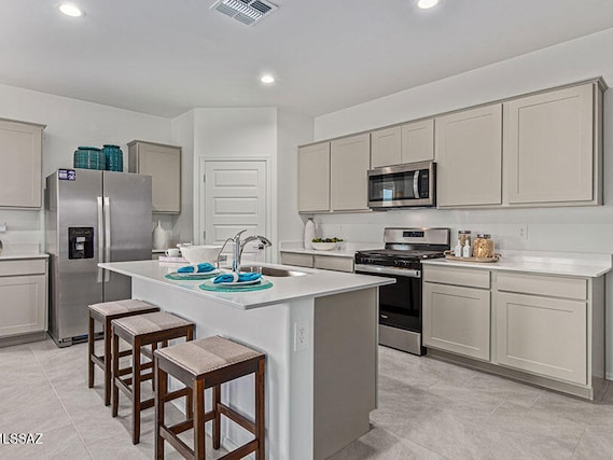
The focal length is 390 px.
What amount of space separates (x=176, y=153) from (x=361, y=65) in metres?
2.71

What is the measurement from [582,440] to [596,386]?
0.77 meters

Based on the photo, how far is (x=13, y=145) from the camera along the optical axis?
384 centimetres

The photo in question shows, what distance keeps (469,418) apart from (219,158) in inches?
154

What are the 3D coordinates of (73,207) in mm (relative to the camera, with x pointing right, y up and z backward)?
(-2341, 227, -3821)

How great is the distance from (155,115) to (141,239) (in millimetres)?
1967

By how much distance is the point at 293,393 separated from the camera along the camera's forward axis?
5.85ft

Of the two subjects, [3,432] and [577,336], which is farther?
[577,336]

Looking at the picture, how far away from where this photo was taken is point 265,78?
399 cm

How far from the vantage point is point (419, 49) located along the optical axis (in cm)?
337

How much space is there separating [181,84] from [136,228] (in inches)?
64.9

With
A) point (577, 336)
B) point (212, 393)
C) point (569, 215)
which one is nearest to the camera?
point (212, 393)

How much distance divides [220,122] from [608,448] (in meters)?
4.70

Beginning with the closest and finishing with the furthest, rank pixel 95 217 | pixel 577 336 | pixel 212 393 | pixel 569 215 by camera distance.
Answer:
pixel 212 393
pixel 577 336
pixel 569 215
pixel 95 217

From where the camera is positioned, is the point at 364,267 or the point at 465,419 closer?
the point at 465,419

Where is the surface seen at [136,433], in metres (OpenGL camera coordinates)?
(-0.93, -1.11, -2.09)

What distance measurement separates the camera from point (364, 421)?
2214mm

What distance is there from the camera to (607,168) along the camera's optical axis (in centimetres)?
313

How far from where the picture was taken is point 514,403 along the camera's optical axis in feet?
8.88

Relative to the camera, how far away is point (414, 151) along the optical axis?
4.03 meters

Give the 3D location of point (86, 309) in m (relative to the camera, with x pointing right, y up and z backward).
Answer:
(-2.25, -0.82, -3.89)

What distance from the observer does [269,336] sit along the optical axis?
73.1 inches
